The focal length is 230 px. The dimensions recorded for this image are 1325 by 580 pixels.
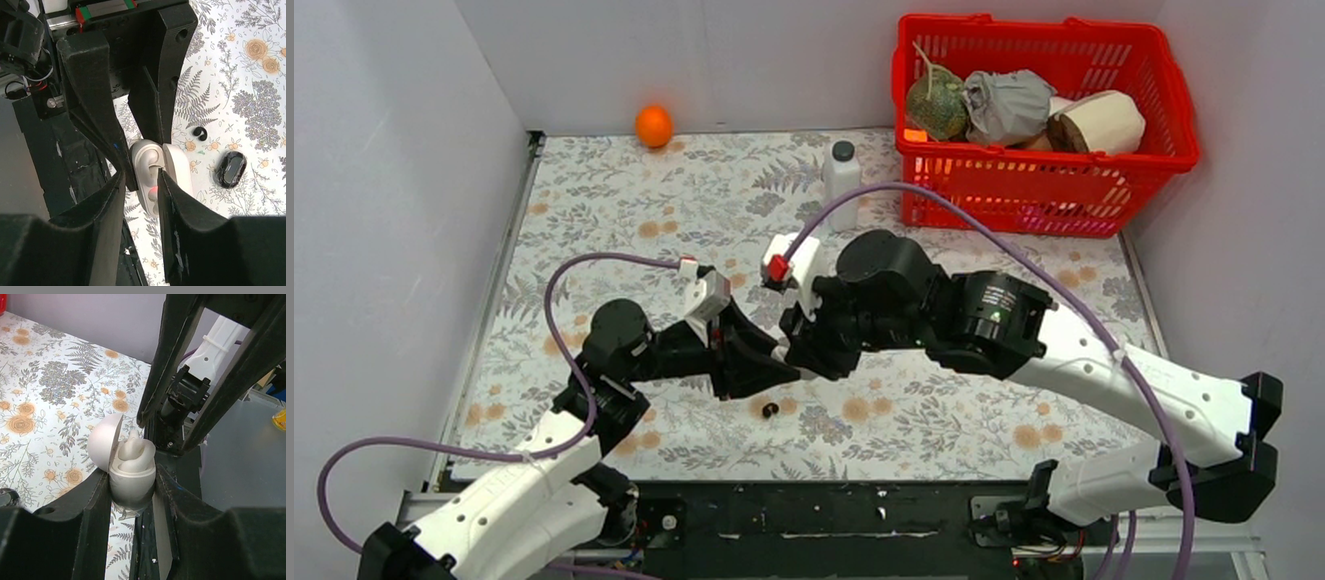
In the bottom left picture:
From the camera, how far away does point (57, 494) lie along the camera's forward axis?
0.36 m

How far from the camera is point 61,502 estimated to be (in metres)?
0.08

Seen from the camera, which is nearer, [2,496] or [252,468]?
[2,496]

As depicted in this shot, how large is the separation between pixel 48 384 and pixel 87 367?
12.9cm

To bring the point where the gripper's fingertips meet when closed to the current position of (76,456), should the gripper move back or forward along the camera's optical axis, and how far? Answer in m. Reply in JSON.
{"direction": "forward", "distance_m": 0.268}

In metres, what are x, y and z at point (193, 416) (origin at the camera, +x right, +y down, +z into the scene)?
(0.133, -0.052, 0.621)

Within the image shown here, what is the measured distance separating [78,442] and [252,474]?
16.24 inches

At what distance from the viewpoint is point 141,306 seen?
0.65 meters

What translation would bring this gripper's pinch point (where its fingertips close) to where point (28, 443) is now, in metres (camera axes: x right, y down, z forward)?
(-0.193, -0.009, 0.250)

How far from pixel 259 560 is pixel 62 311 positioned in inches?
30.75

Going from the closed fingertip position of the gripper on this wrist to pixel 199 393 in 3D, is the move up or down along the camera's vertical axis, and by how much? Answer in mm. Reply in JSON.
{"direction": "up", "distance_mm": 101}

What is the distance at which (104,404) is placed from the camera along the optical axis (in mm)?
532

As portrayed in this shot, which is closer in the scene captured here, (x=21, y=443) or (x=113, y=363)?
(x=21, y=443)

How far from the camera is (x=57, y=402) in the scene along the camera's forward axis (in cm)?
48.4

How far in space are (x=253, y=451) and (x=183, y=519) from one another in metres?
0.63

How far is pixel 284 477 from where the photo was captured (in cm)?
60.4

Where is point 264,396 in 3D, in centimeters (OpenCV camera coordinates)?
(43.1, -14.3, 84.2)

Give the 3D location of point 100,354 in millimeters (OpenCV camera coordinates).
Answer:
(-121, -234, 660)

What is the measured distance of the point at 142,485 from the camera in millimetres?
111

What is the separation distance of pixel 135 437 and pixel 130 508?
3.9 centimetres

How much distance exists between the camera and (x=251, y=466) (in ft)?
1.91

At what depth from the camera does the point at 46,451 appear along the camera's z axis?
15.80 inches

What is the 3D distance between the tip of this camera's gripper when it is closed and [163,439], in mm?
371

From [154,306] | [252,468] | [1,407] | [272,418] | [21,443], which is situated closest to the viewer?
[21,443]

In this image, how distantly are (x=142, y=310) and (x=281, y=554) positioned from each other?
729 millimetres

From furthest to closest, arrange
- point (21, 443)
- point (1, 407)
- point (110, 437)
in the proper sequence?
point (1, 407) → point (21, 443) → point (110, 437)

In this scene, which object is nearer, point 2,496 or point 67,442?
point 2,496
